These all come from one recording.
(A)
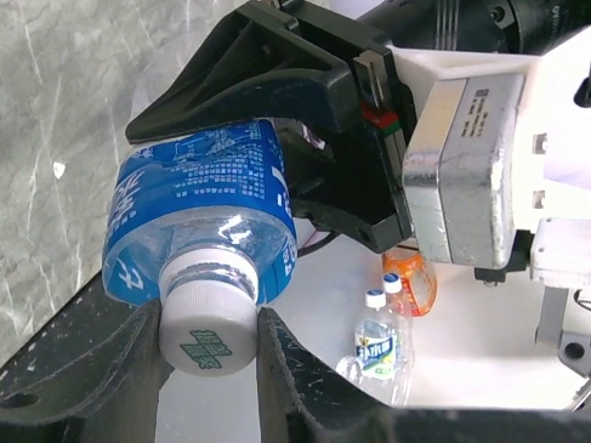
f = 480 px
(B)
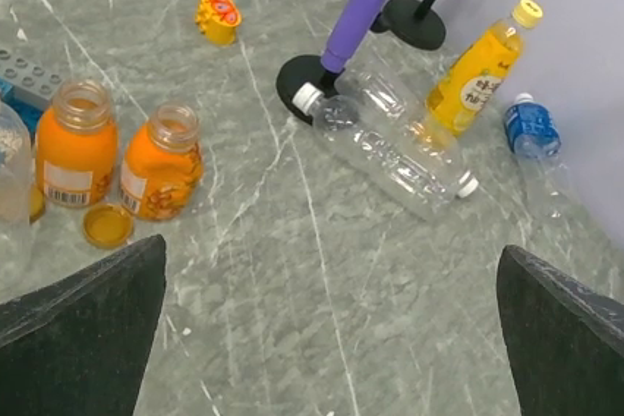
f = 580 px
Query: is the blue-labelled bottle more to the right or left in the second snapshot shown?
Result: Right.
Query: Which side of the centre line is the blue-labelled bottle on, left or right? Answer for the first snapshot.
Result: Left.
